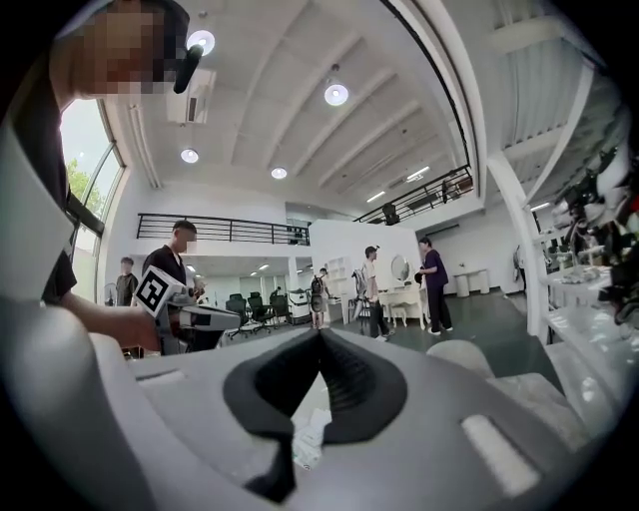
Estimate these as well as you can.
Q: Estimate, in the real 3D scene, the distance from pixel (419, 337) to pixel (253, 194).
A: Approximately 701.9 cm.
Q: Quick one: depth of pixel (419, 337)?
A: Looks like 218.2 cm.
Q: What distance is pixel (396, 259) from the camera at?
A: About 346.2 cm.
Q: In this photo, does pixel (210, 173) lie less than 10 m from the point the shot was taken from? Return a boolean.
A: true
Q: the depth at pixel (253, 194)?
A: 570.4 cm or so.
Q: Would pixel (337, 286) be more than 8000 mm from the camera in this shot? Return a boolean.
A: false
